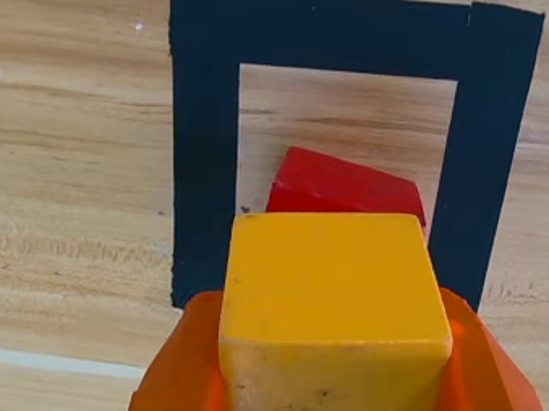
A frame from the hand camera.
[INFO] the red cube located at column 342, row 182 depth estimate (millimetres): 174
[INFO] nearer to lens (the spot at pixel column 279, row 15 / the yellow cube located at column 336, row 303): yellow cube located at column 336, row 303
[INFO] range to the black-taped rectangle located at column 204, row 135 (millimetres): 197
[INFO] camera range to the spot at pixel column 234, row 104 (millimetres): 193
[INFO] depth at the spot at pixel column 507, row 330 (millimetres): 204
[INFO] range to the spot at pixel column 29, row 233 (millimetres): 217
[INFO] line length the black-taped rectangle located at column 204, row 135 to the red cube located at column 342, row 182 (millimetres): 48
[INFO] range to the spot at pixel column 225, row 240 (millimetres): 208
